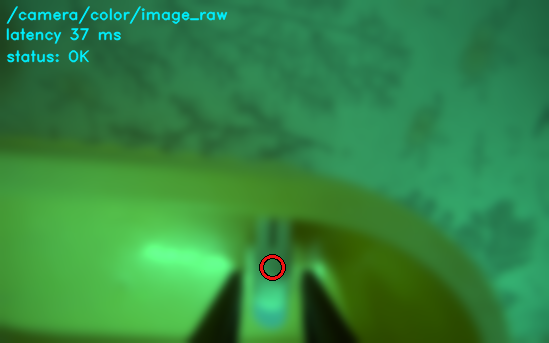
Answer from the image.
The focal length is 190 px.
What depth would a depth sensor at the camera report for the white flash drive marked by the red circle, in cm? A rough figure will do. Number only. 9
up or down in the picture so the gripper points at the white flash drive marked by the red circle up
